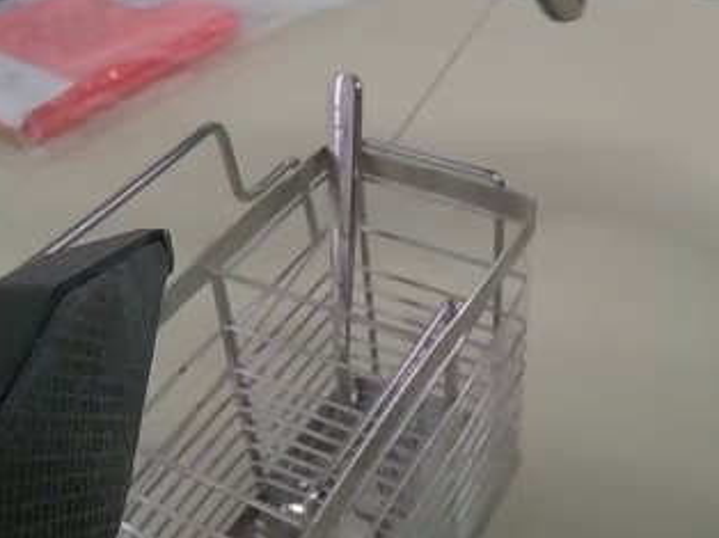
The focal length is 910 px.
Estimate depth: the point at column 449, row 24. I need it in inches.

28.4 in

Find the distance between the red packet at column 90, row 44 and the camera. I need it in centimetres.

67.9 cm

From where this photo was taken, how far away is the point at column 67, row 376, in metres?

0.075 m

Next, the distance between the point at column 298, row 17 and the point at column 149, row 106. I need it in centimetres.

16.3 cm

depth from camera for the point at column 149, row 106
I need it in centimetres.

65.4 cm

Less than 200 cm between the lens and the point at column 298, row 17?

yes

